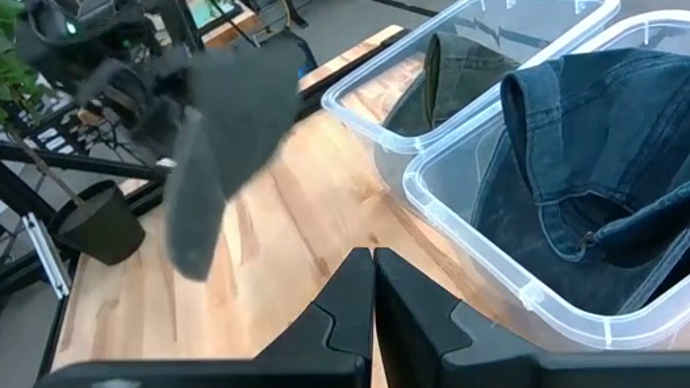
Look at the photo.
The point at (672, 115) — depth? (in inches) Roughly 10.8 in
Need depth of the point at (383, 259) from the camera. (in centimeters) Roughly 9.6 cm
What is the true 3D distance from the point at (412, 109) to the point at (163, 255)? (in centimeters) Roughly 45.2 cm
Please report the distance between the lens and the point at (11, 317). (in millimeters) Roughly 2374 mm
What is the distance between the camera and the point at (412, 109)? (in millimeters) Roughly 403 mm
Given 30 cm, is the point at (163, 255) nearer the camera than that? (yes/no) No
